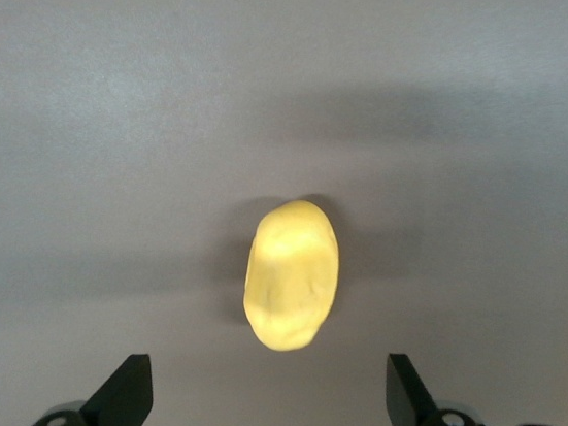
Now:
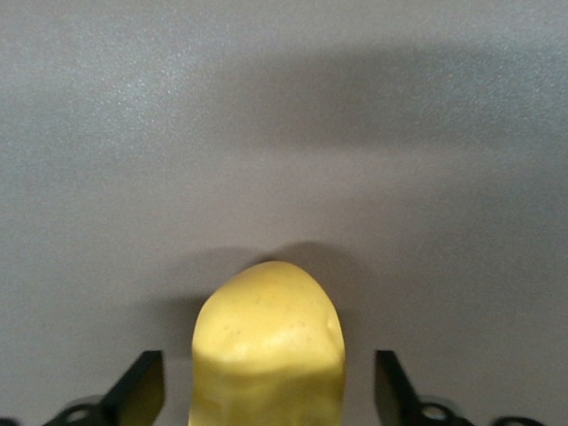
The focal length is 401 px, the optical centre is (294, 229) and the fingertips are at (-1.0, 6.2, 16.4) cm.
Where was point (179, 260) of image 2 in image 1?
[230, 206]
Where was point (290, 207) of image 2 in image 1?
[306, 173]
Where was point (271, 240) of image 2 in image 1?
[293, 192]
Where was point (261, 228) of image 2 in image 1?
[285, 185]
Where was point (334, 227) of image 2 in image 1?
[333, 186]
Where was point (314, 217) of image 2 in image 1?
[322, 180]
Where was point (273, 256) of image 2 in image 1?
[294, 199]
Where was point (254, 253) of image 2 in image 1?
[281, 199]
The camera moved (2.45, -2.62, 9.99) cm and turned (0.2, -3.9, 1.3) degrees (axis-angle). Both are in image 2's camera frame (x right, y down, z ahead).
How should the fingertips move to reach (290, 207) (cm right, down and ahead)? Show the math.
Match in image 1: (306, 173)
Lens distortion: small
With the camera's turn undone = (306, 173) rotated by (-0.2, 3.9, -1.3) degrees = (332, 174)
Parallax in x = 332 - 290 = 42 px
Pixels from centre = 332 - 294 = 38 px
Depth = (focal length * move right - pixels from centre * move ahead) / parallax = (401 * 2.45 - 38 * 9.99) / 42 = (982.45 - 379.62) / 42 = 602.83 / 42 = 14.4 cm
Right of the camera = (x - centre x) * depth / focal length = (290 - 294) * 14.4 / 401 = -0.1 cm
Down from the camera = (y - centre y) * depth / focal length = (207 - 229) * 14.4 / 401 = -0.8 cm
From the fingertips = (right, down, depth) - fingertips = (-0.1, -0.8, 14.4) - (-1.0, 6.2, 16.4) = (0.9, -7.0, -2.0) cm
Between the fingers? no
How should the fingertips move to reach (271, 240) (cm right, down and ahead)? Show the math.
Match in image 1: (293, 192)
Lens distortion: small
With the camera's turn undone = (293, 192) rotated by (-0.2, 3.9, -1.3) degrees = (320, 193)
Parallax in x = 320 - 271 = 49 px
Pixels from centre = 320 - 294 = 26 px
Depth = (focal length * move right - pixels from centre * move ahead) / parallax = (401 * 2.45 - 26 * 9.99) / 49 = (982.45 - 259.74) / 49 = 722.71 / 49 = 14.7 cm
Right of the camera = (x - centre x) * depth / focal length = (271 - 294) * 14.7 / 401 = -0.8 cm
Down from the camera = (y - centre y) * depth / focal length = (240 - 229) * 14.7 / 401 = 0.4 cm
From the fingertips = (right, down, depth) - fingertips = (-0.8, 0.4, 14.7) - (-1.0, 6.2, 16.4) = (0.2, -5.8, -1.7) cm
Between the fingers? no
